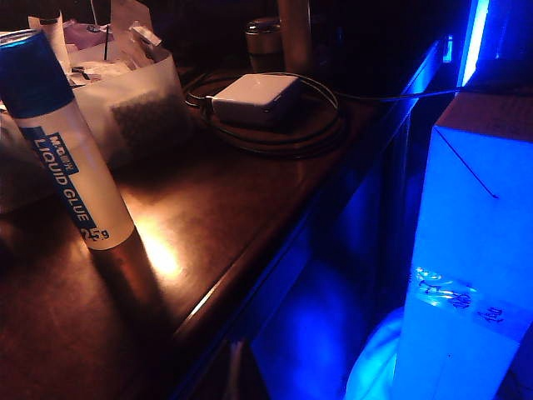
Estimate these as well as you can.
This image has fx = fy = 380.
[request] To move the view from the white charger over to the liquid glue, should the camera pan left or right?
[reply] left
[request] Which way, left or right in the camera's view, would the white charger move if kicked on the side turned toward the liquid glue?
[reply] right
